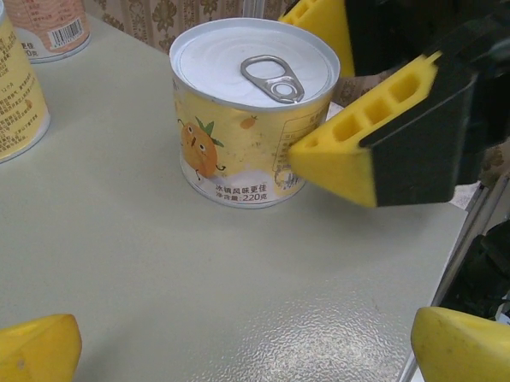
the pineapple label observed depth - 125 mm
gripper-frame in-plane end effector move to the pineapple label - right 3 mm, up 49 mm
